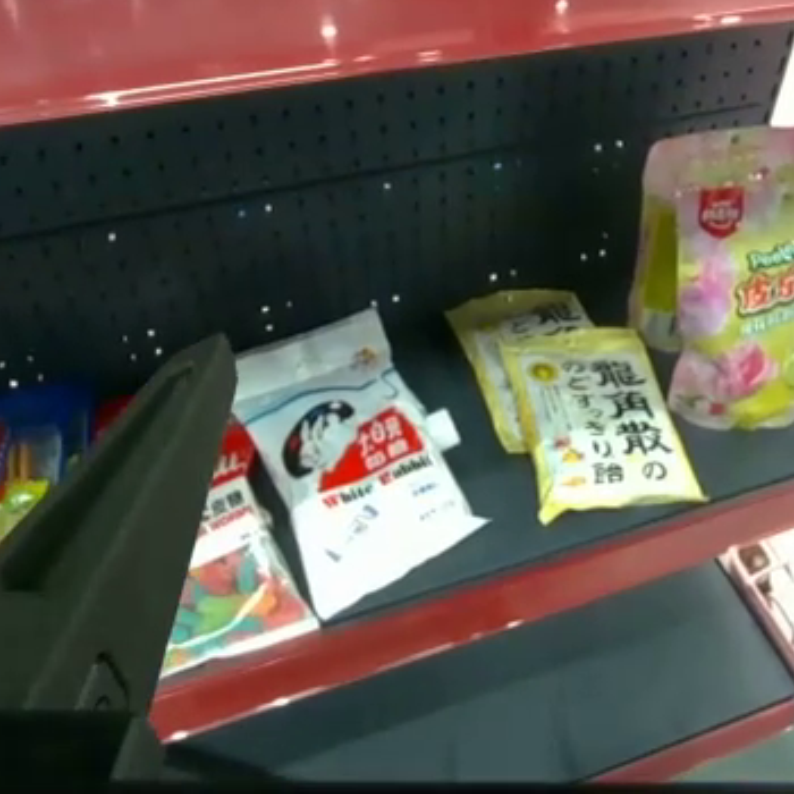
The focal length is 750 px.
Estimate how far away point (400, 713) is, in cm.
85.6
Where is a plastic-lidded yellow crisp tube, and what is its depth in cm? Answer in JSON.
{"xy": [600, 432], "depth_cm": 60.6}
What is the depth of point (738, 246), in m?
0.556
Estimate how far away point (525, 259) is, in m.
0.730
